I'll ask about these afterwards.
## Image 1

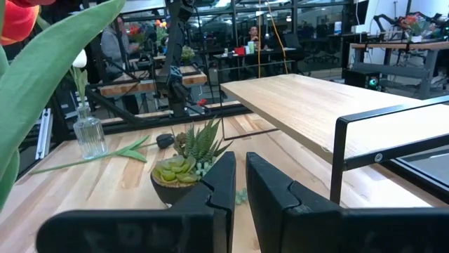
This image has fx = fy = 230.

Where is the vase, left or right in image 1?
Left.

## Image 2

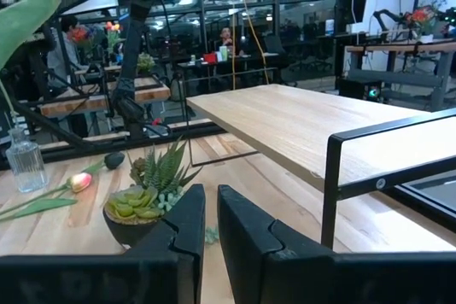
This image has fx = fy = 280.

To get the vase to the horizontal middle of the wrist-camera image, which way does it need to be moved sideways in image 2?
Right.

